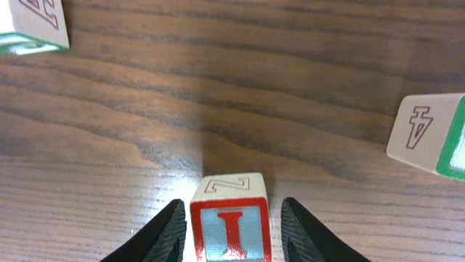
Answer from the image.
(1) Check the distance from my fingertips to the block @ [229, 202]. A rough figure will do.
Solution: ~0.01 m
